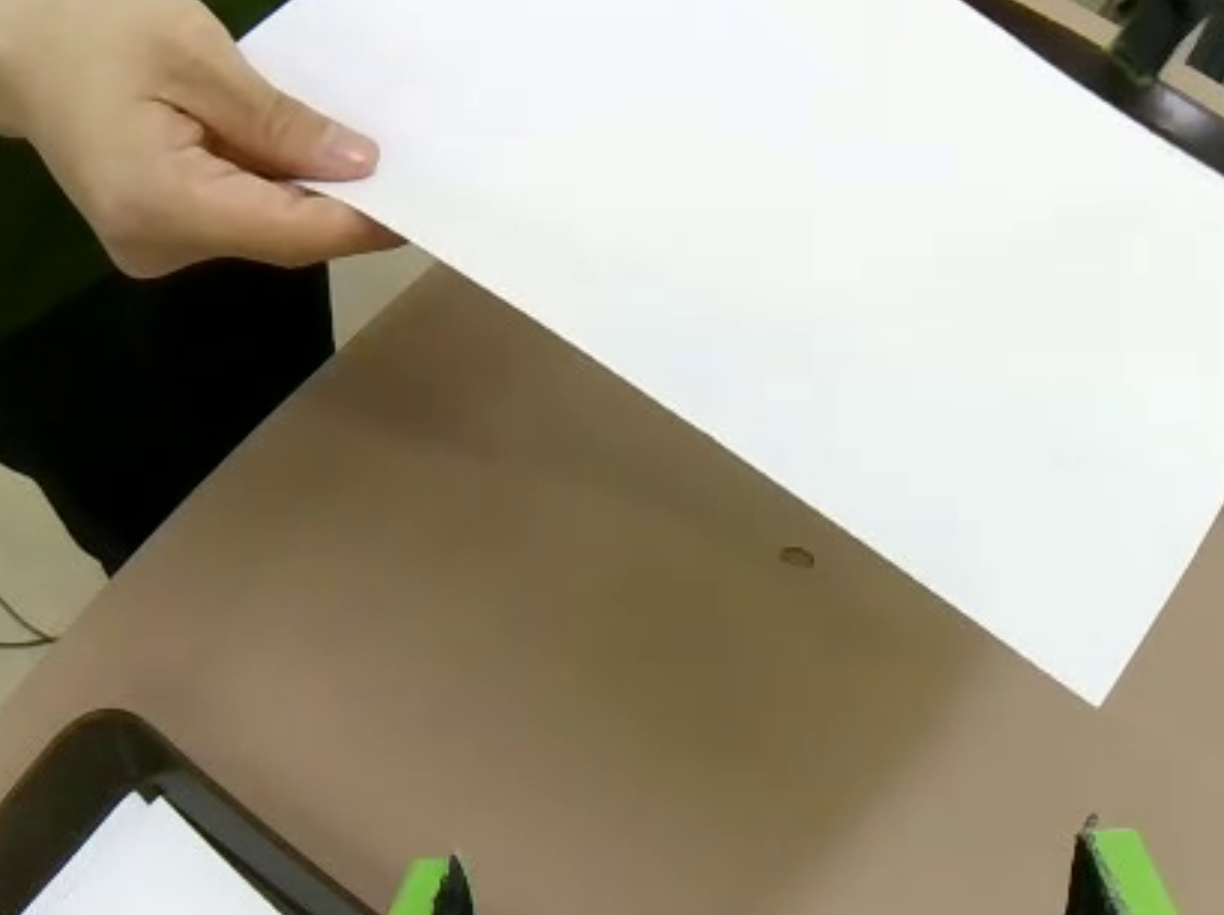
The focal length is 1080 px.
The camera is 42.2 cm above the table.
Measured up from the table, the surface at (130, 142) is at 22.6 cm.
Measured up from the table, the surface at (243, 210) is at 21.3 cm.
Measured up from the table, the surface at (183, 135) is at 22.3 cm.
